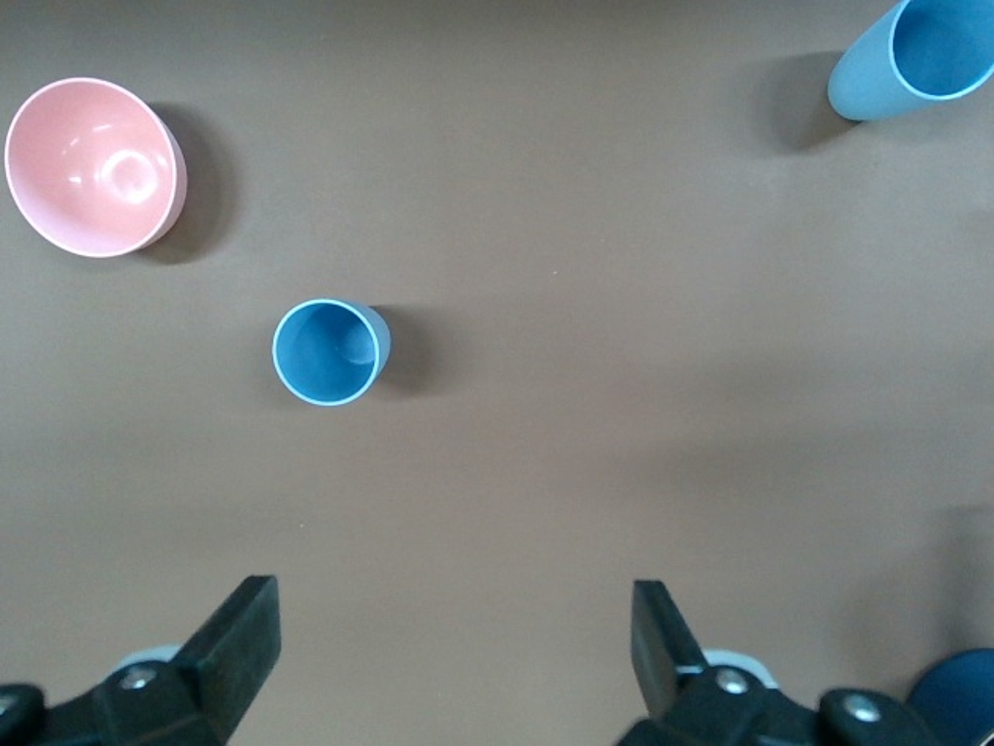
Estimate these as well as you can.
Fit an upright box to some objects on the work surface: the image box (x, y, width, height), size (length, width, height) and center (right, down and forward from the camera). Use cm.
pink bowl: [5, 78, 181, 180]; [13.7, 12.9, 5.5]; [-32.2, -16.4, 49.7] cm
tall light blue cup: [272, 298, 119, 108]; [8.3, 7.6, 10.3]; [-12.3, -2.2, 49.4] cm

